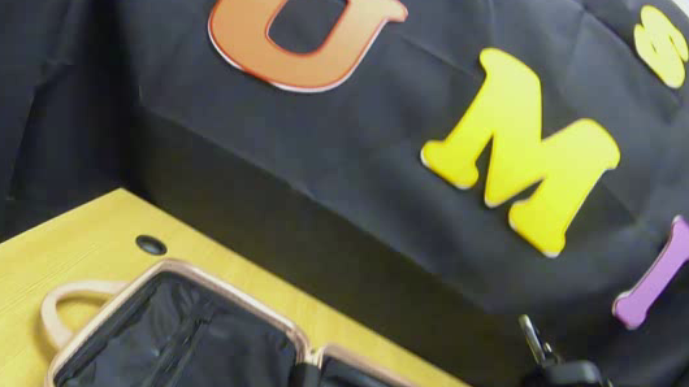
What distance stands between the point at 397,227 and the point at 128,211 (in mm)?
481

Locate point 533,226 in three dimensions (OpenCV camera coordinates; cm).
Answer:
(37.7, 5.3, 75.2)

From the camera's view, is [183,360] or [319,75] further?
[319,75]

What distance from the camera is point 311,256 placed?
29.48 inches

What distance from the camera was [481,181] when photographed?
2.396 feet

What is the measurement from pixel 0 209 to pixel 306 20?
68.1 centimetres

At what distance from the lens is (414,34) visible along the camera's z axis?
0.672 metres

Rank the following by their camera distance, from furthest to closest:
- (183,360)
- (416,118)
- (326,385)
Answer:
(416,118)
(326,385)
(183,360)

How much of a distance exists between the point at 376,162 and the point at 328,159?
0.083m

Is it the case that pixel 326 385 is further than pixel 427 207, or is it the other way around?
pixel 427 207

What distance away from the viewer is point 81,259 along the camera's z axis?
0.467 meters

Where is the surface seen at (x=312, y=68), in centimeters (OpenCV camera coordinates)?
(-4.0, -24.2, 67.5)

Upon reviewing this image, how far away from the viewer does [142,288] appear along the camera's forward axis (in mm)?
408

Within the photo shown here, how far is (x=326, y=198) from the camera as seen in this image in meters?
0.724

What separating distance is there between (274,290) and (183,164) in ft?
1.008

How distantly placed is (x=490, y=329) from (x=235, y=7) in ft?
2.777

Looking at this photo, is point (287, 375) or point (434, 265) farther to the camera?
point (434, 265)

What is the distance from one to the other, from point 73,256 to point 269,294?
343mm

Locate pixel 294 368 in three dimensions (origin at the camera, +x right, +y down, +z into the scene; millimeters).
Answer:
(-51, 236, 451)

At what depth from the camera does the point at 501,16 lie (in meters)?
0.665

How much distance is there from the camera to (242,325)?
0.478m

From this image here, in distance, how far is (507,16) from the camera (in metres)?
0.664

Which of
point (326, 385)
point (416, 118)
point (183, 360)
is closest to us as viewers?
point (183, 360)
